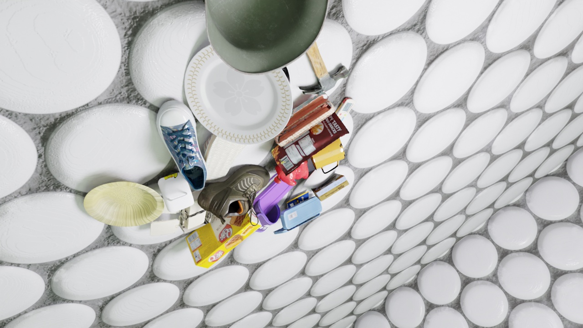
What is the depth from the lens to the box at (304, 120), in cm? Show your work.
Edges: (274, 139), (330, 102)
Real size across the line of sight ≈ 17.7 cm
Size in pixels = √((330 - 274)² + (139 - 102)²) = 67 px
Focal length ≈ 420 px
Distance = focal length · real size / size in pixels = 420 · 17.7 / 67 = 111.0 cm
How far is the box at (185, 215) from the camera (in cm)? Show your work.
Edges: (150, 234), (202, 208)
Real size across the line of sight ≈ 16.6 cm
Size in pixels = √((202 - 150)² + (234 - 208)²) = 58 px
Distance = focal length · real size / size in pixels = 420 · 16.6 / 58 = 120.2 cm
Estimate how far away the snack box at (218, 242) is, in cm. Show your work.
Edges: (193, 258), (252, 210)
Real size across the line of sight ≈ 23.6 cm
Size in pixels = √((252 - 193)² + (258 - 210)²) = 76 px
Distance = focal length · real size / size in pixels = 420 · 23.6 / 76 = 130.4 cm
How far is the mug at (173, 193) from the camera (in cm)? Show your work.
Edges: (169, 174), (182, 209)
Real size across the line of sight ≈ 9.5 cm
Size in pixels = √((182 - 169)² + (209 - 174)²) = 37 px
Distance = focal length · real size / size in pixels = 420 · 9.5 / 37 = 107.8 cm
